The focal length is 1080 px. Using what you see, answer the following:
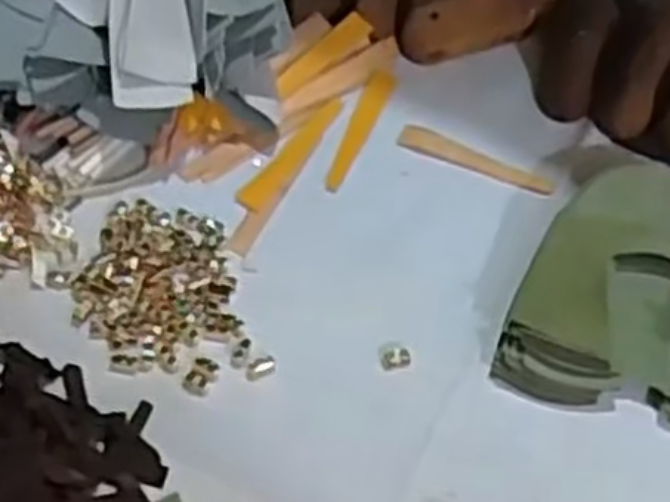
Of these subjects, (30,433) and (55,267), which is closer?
(30,433)

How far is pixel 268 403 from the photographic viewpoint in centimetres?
64.2

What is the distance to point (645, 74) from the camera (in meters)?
0.776

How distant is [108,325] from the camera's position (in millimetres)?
662

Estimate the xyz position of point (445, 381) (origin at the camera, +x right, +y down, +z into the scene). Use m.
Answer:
(0.067, 0.079, 0.655)

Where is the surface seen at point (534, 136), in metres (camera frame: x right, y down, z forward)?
(0.146, -0.083, 0.782)

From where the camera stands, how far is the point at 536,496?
0.612 metres

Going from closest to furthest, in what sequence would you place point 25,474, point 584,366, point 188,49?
1. point 25,474
2. point 584,366
3. point 188,49

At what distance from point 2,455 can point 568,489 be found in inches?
12.34

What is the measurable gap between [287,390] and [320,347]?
0.035 metres

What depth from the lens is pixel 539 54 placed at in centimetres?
81.8

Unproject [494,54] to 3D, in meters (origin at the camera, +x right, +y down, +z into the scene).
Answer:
(0.122, -0.150, 0.820)

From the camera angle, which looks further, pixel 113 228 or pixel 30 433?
pixel 113 228

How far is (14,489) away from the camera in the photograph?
57.7 cm

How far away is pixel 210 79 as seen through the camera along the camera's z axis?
71.1cm

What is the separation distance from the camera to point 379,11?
797 mm

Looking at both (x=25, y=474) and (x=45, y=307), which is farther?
(x=45, y=307)

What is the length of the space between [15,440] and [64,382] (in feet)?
0.184

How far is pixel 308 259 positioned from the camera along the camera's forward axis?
27.62 inches

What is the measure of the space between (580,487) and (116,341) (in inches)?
11.31

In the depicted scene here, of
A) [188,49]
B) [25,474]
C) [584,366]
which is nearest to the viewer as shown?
[25,474]

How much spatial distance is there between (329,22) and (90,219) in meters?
0.238

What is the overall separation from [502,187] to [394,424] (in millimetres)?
199
